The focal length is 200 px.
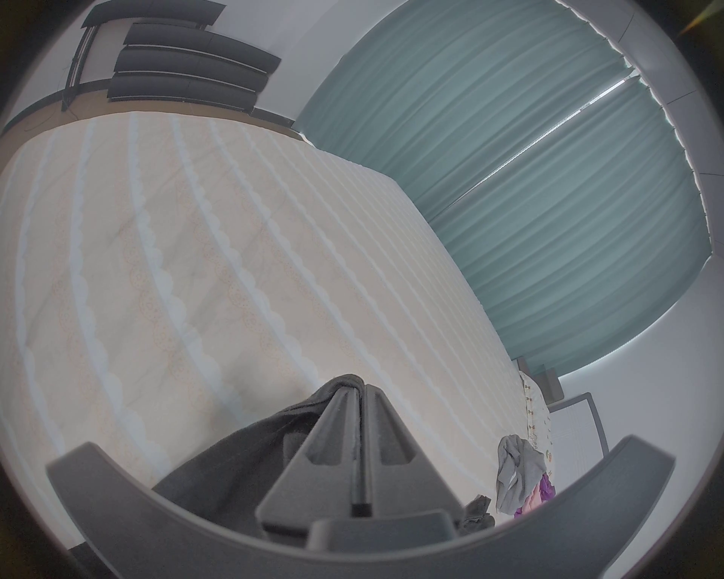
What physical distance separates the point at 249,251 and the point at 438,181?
1.397 meters

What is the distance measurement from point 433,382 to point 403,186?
1385 mm

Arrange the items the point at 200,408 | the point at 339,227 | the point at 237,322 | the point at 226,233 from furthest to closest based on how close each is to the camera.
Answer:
the point at 339,227 > the point at 226,233 > the point at 237,322 > the point at 200,408

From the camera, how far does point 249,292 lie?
186 mm

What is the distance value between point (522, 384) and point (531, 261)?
82.4cm

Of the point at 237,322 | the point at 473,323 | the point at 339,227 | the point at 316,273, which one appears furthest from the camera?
the point at 473,323

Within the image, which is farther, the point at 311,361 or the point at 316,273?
the point at 316,273

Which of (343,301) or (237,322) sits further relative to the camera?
(343,301)

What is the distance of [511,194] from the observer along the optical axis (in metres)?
0.995

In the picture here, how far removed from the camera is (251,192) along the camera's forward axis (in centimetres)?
25.1

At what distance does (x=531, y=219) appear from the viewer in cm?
98.4

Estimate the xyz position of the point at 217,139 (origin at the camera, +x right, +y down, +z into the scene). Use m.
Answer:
(-0.258, -0.272, 0.245)

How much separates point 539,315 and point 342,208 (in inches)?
63.22

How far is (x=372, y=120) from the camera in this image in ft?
4.074

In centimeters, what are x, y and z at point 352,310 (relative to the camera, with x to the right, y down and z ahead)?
(-1.2, 2.9, 27.8)

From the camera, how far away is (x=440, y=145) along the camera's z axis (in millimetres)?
1106

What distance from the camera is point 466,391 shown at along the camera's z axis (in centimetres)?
40.1

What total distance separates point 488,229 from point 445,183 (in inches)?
17.15

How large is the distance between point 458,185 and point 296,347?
1433 mm

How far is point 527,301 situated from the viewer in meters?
1.162

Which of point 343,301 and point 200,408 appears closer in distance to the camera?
point 200,408

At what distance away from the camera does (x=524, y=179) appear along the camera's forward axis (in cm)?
91.9

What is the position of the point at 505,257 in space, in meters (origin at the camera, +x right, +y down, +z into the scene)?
(0.995, -0.230, 1.151)
